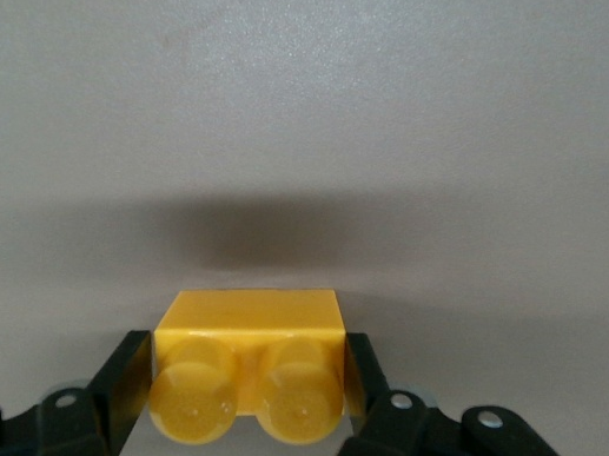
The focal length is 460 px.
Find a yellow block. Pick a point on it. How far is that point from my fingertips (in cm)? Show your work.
Where the fingertips would meet: pixel (248, 352), depth ≈ 16.4 cm
Yellow block: pixel (238, 351), depth ≈ 14.5 cm
Forward = object depth − fingertip depth = 14.5 − 16.4 = -1.9 cm
Right of the fingertips ≈ -0.2 cm
Down from the fingertips ≈ -0.7 cm
Distance = √(forward² + right² + down²) = √((-1.9)² + (-0.2)² + (-0.7)²) = 2.0 cm
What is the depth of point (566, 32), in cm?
16.6
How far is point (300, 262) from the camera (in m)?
0.18
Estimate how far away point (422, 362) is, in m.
0.18
